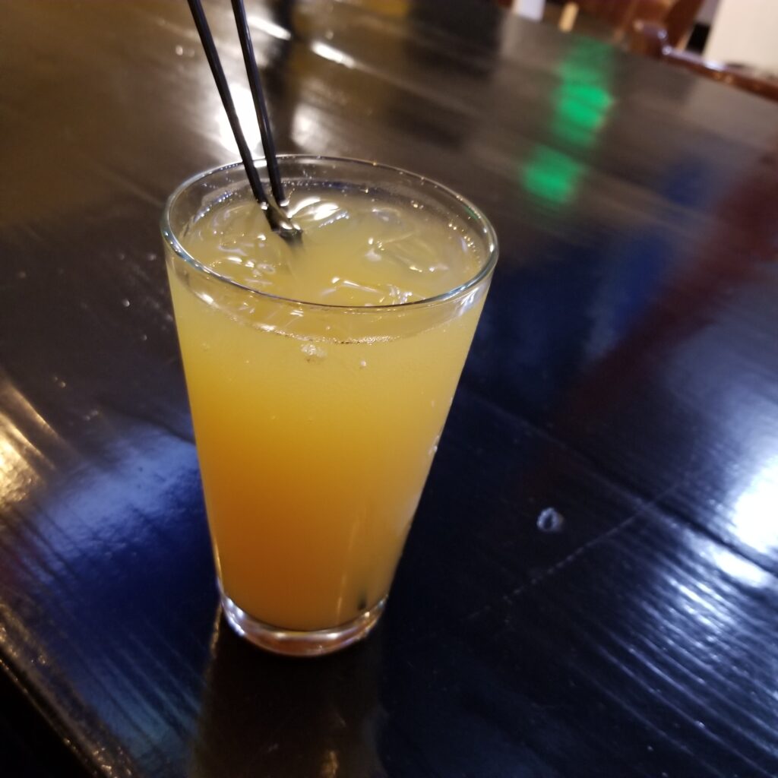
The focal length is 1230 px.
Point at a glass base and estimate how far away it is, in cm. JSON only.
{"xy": [301, 637], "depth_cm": 40.0}
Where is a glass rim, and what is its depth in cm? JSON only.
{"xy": [327, 305], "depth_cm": 32.3}
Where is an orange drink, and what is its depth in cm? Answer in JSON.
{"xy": [318, 379], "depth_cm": 34.1}
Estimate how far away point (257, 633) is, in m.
0.399
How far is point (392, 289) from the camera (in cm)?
36.6
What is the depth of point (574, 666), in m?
0.401
